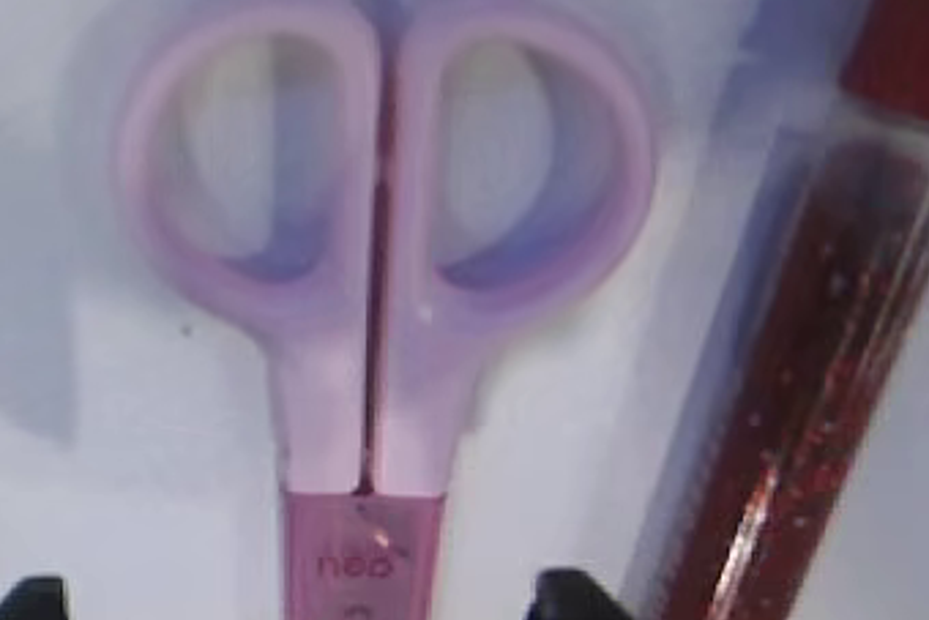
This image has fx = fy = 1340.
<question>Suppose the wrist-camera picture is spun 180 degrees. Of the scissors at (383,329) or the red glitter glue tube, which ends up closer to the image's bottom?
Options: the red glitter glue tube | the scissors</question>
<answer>the red glitter glue tube</answer>
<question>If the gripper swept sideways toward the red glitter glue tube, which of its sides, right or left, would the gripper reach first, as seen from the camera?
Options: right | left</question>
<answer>left</answer>
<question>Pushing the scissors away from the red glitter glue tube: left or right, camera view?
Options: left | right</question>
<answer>left</answer>
